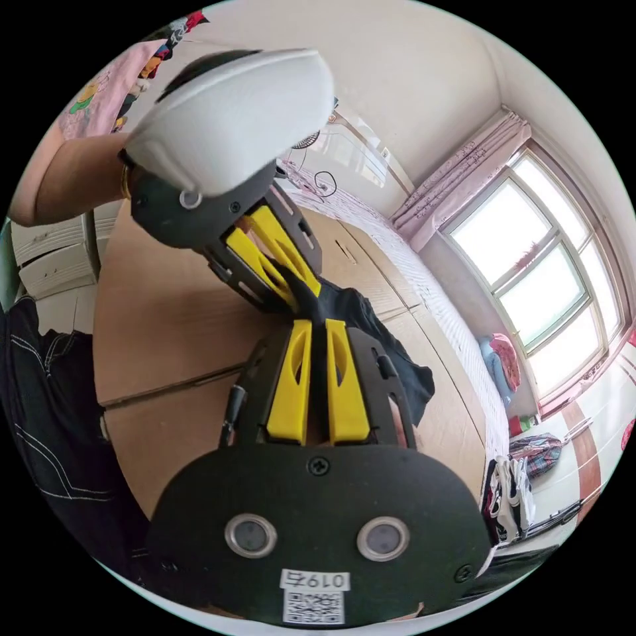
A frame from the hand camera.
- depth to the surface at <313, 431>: 179 millimeters.
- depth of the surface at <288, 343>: 97 millimeters.
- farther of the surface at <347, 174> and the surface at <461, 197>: The surface at <461, 197>.
